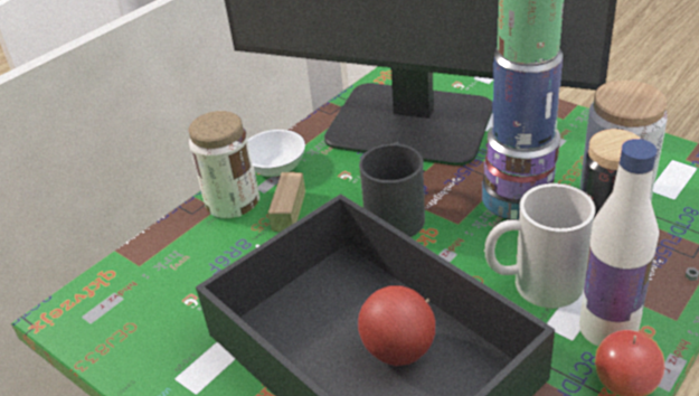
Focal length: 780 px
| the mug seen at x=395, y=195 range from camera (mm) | 901 |
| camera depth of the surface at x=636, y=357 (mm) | 713 |
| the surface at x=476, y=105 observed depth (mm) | 1140 |
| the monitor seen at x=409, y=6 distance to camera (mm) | 1010 |
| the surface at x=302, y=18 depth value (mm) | 1079 |
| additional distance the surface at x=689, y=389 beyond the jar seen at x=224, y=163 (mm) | 767 |
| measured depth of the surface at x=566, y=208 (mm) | 839 |
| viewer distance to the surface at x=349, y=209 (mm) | 896 |
